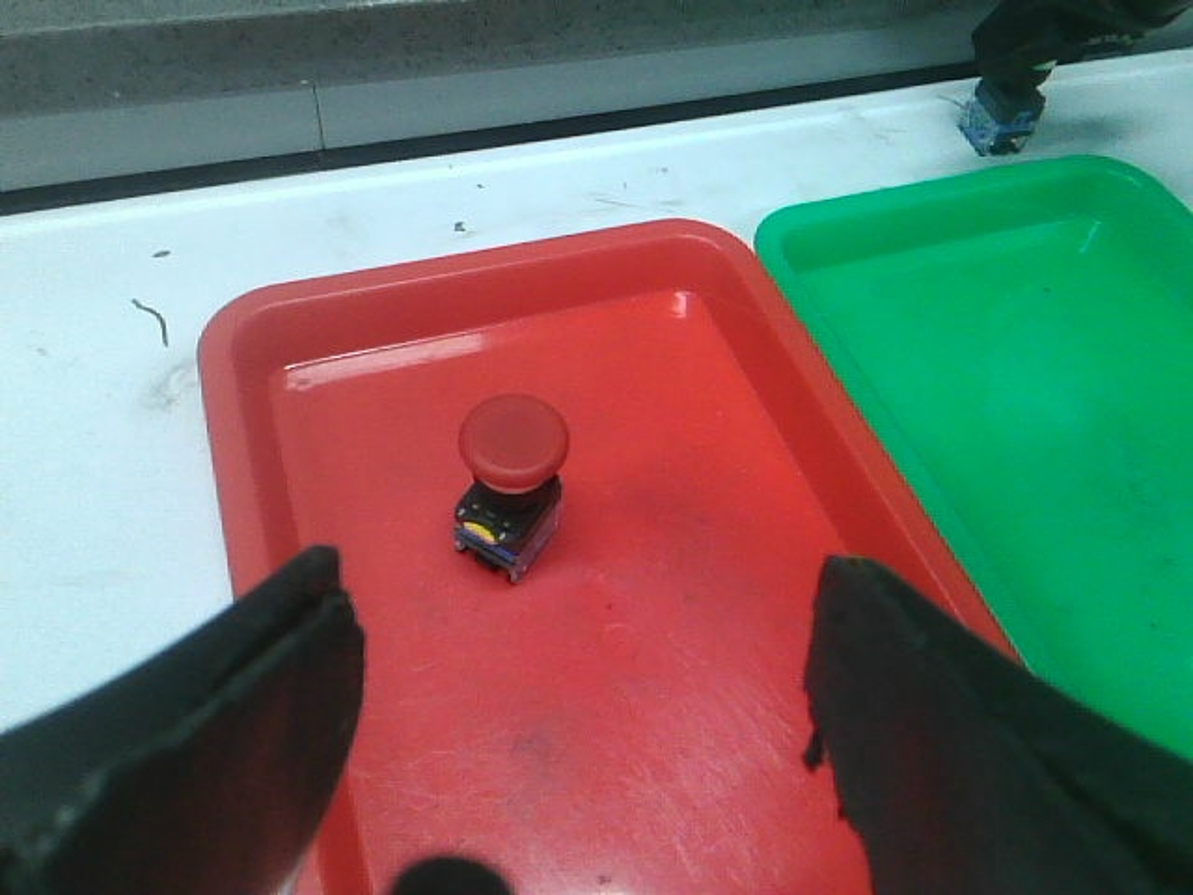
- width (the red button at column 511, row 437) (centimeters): 4
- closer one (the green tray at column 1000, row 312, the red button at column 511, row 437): red button
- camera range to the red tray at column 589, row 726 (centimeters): 33
